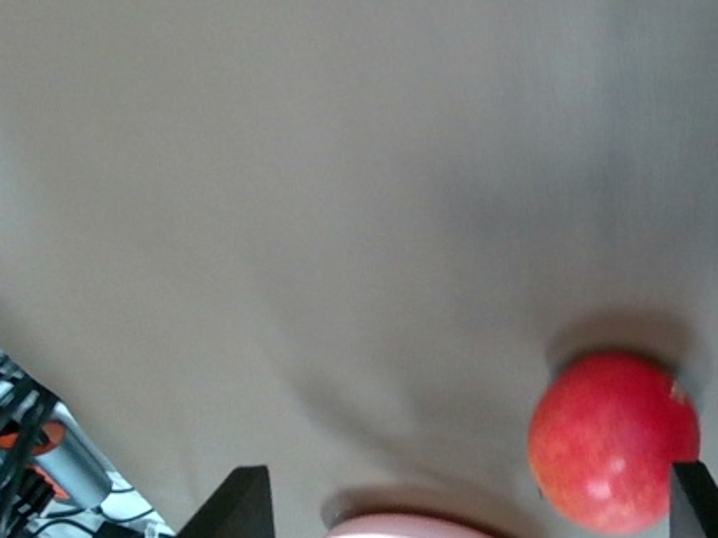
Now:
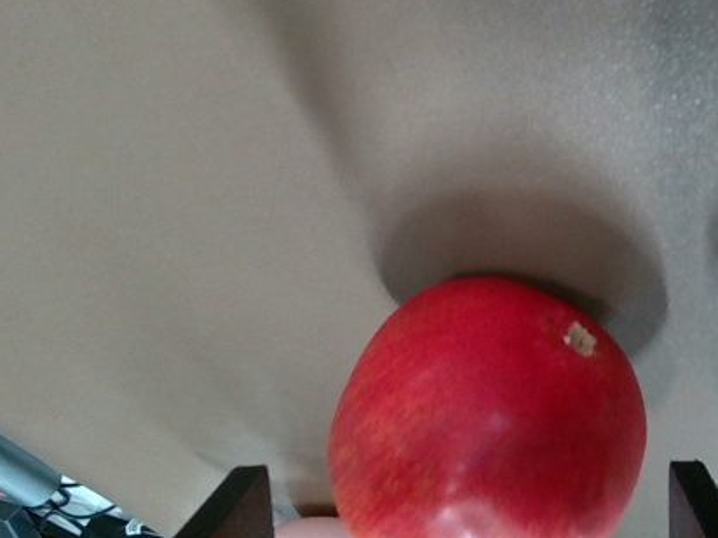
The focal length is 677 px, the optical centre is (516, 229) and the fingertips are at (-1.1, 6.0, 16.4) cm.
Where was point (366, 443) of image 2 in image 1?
[576, 441]
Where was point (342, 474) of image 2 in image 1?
[553, 457]
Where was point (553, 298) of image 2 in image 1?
[656, 362]
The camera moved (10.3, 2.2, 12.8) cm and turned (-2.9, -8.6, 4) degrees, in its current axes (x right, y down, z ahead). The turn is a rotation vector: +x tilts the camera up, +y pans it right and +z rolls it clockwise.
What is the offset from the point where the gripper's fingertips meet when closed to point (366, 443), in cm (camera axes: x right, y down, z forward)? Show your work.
Same point in image 1: (576, 441)
Lens distortion: small
Corrected for the turn = (576, 441) rotated by (2.9, 8.6, -4) degrees = (693, 401)
Parallax in x = 693 - 366 = 327 px
Pixels from centre = 693 - 516 = 177 px
Depth = (focal length × move right - pixels from centre × move ahead) / parallax = (677 × 10.3 - 177 × 12.8) / 327 = (6973.1 - 2265.6) / 327 = 4707.5 / 327 = 14.4 cm
Right of the camera = (x - centre x) × depth / focal length = (366 - 516) × 14.4 / 677 = -3.2 cm
Down from the camera = (y - centre y) × depth / focal length = (443 - 229) × 14.4 / 677 = 4.6 cm
From the fingertips = (right, down, depth) - fingertips = (-3.2, 4.6, 14.4) - (-1.1, 6.0, 16.4) = (-2.1, -1.4, -2.0) cm
Would closing now pinch that exact spot? maybe
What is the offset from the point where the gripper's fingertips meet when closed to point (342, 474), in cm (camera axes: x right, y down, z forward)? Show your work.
Same point in image 1: (553, 457)
Lens distortion: small
Corrected for the turn = (553, 457) rotated by (2.9, 8.6, -4) degrees = (670, 417)
Parallax in x = 670 - 342 = 328 px
Pixels from centre = 670 - 516 = 154 px
Depth = (focal length × move right - pixels from centre × move ahead) / parallax = (677 × 10.3 - 154 × 12.8) / 328 = (6973.1 - 1971.2) / 328 = 5001.9 / 328 = 15.2 cm
Right of the camera = (x - centre x) × depth / focal length = (342 - 516) × 15.2 / 677 = -3.9 cm
Down from the camera = (y - centre y) × depth / focal length = (474 - 229) × 15.2 / 677 = 5.5 cm
From the fingertips = (right, down, depth) - fingertips = (-3.9, 5.5, 15.2) - (-1.1, 6.0, 16.4) = (-2.8, -0.5, -1.2) cm
Would closing now pinch that exact spot? maybe
